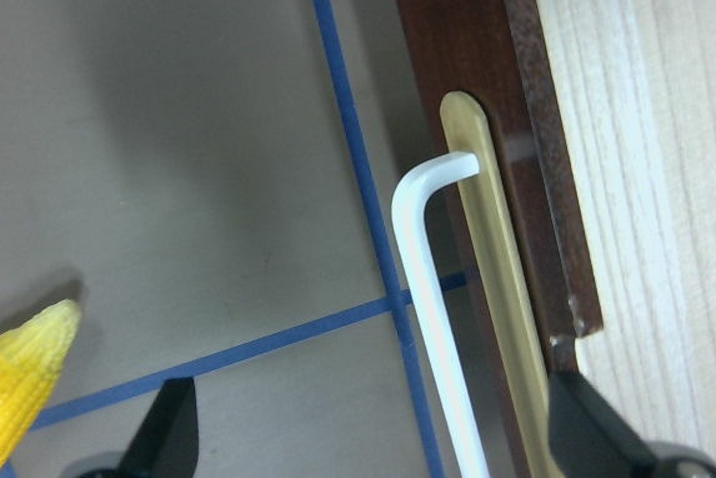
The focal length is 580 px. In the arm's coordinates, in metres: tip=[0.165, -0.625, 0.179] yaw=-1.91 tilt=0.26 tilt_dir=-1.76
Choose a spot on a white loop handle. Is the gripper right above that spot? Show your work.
White loop handle: at (440, 172)
Spot straight below the gripper: (265, 255)
Gap right in the image ~ 0.041 m
Gap up in the image ~ 0.056 m
Image right, in the arm's axes = (cos(yaw), sin(yaw)) = (cos(-1.91), sin(-1.91)) = (-0.333, -0.943)
Image up, in the arm's axes = (-sin(yaw), cos(yaw)) = (0.943, -0.333)
Move = gap right * image right + gap up * image up = 0.041 * (-0.333, -0.943) + 0.056 * (0.943, -0.333) = (0.039, -0.057) m
Target = tip + move = (0.165, -0.625) + (0.039, -0.057) = (0.204, -0.682) m
Distance to move = sqrt(0.039**2 + (-0.057)**2) = 0.069 m
Lined up (within 0.02 m)? 0.069 >= 0.02, so no
